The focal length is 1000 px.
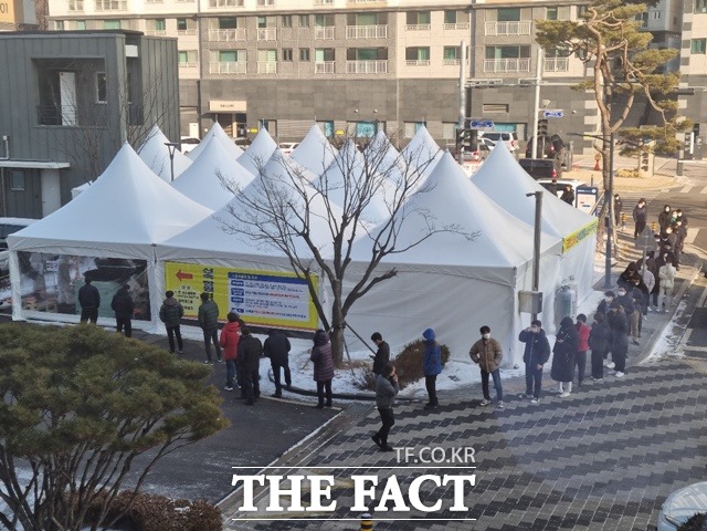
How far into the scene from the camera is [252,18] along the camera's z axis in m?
62.9

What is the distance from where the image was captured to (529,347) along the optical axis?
15.6 m

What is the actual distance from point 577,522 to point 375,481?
2.57m

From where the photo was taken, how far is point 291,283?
18500 mm

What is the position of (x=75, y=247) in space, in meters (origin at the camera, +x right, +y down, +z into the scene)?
(-5.51, -0.36, 19.77)

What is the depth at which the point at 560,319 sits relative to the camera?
1952 centimetres

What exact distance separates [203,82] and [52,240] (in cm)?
4635

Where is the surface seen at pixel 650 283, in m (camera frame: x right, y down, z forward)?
(6.46, 0.40, 21.72)

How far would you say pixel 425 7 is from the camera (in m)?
58.9

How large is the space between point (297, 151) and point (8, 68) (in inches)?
383

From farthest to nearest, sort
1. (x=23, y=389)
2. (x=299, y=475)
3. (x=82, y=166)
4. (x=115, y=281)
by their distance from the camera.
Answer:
(x=82, y=166)
(x=115, y=281)
(x=299, y=475)
(x=23, y=389)

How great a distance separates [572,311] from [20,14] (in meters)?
31.7

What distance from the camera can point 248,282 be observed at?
1883 cm

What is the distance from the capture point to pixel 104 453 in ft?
28.5

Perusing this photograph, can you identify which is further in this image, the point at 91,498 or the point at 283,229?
the point at 283,229

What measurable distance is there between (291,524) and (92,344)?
3.46 metres

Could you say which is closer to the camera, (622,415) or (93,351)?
(93,351)

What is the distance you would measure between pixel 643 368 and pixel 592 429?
380 cm

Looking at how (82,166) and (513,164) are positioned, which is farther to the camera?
(82,166)

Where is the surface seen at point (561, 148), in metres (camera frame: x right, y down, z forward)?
(10.61, -5.94, 50.78)

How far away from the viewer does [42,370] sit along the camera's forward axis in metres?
8.63

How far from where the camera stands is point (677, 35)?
6581cm

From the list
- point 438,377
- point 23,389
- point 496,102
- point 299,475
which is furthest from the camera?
point 496,102
